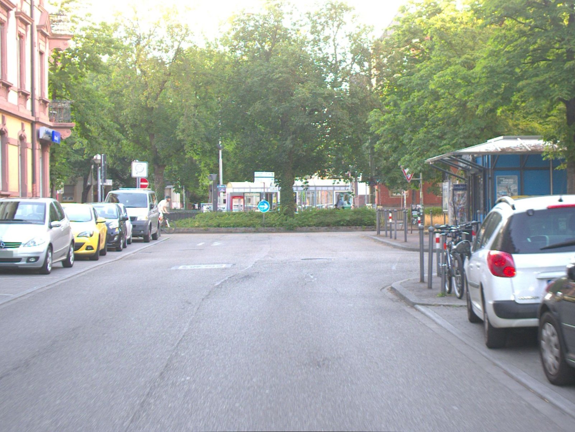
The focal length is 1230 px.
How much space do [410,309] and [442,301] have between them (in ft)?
1.98

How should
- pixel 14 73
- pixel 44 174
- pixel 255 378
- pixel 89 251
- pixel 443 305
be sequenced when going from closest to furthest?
pixel 255 378 → pixel 443 305 → pixel 89 251 → pixel 14 73 → pixel 44 174

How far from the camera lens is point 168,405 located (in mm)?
9141

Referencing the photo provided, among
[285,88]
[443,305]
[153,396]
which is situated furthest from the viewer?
[285,88]

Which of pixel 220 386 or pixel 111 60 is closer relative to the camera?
pixel 220 386

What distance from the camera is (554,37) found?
3159 cm

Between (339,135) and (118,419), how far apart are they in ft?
176

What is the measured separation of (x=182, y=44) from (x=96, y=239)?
104 ft

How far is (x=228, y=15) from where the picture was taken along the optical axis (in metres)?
61.9

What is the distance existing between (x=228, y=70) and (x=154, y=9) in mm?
4986

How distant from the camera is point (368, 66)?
6296cm

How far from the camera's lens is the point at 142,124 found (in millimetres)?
65421

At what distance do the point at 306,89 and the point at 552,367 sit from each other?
53.5 m

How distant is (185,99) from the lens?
71935 millimetres

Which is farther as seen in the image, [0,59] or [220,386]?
[0,59]

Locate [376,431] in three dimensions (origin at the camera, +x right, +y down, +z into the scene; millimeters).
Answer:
(596, 1438, 8280)

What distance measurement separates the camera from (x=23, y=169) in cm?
4374

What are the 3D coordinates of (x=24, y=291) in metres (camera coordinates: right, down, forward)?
(-4.51, 1.27, 21.12)

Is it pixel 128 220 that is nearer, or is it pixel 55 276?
pixel 55 276

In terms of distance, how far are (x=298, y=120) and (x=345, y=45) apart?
480cm

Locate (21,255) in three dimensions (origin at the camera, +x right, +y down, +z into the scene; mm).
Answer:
(-5387, 798, 24958)

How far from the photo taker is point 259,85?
64205mm

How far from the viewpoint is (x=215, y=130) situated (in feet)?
203
